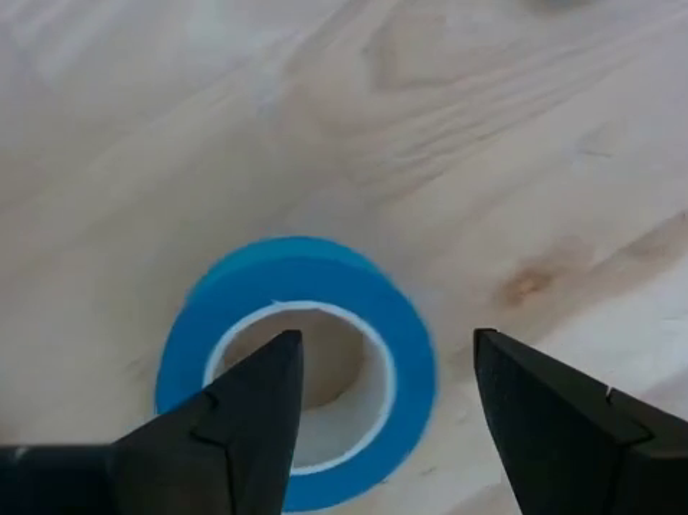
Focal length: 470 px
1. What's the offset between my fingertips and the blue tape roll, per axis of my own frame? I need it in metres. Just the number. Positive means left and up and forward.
0.02, 0.02, -0.01
